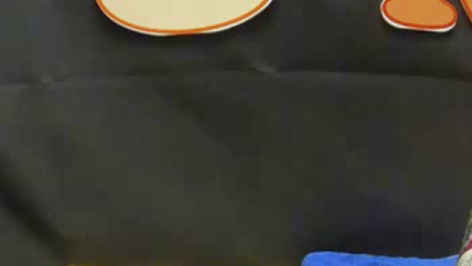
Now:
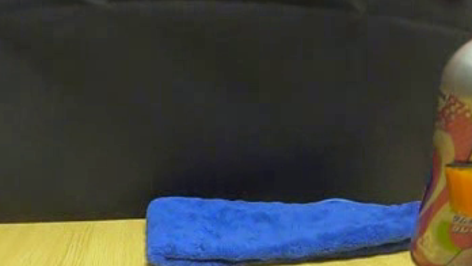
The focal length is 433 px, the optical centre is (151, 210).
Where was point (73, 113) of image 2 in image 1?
[243, 171]
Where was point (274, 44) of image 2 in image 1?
[420, 113]
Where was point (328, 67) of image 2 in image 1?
[464, 134]
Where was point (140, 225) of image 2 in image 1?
out of view
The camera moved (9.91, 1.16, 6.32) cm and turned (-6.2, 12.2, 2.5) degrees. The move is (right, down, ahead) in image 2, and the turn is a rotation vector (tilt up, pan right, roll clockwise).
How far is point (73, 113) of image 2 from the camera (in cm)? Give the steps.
Match in image 1: (243, 171)
Lens distortion: too large to triangulate
Estimated depth ≈ 55.2 cm
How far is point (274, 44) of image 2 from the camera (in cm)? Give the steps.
Match in image 1: (420, 113)
Lens distortion: too large to triangulate
Estimated depth ≈ 49.5 cm
